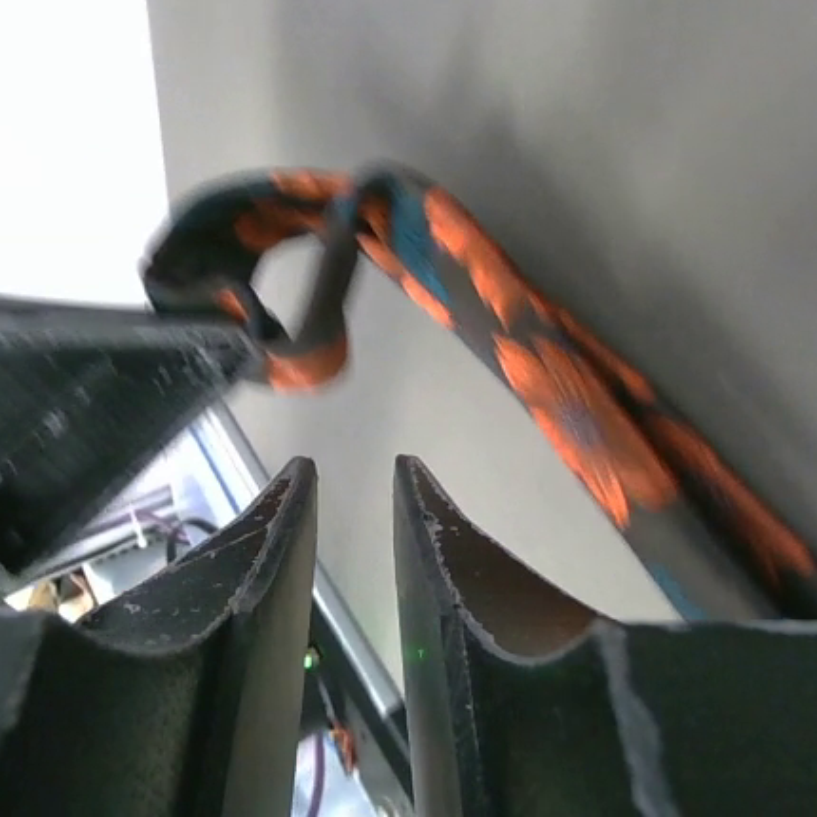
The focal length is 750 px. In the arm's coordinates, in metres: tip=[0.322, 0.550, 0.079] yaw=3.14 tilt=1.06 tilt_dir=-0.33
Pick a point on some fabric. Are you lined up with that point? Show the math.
Fabric: at (711, 542)
Where the gripper would land if lowered straight down: (566, 385)
Gap right in the picture ≈ 0.050 m
Gap up in the picture ≈ 0.000 m
Picture right, in the arm's axes = (cos(yaw), sin(yaw)) = (cos(3.14), sin(3.14)) = (-1.000, 0.002)
Picture up, in the arm's axes = (-sin(yaw), cos(yaw)) = (-0.002, -1.000)
Move = gap right * picture right + gap up * picture up = 0.050 * (-1.000, 0.002) + 0.000 * (-0.002, -1.000) = (-0.050, 0.000) m
New position = tip + move = (0.322, 0.550) + (-0.050, 0.000) = (0.272, 0.550) m
Distance to move = sqrt((-0.050)^2 + 0.000^2) = 0.050 m
Lined up (within 0.02 m)? 0.050 >= 0.02, so no
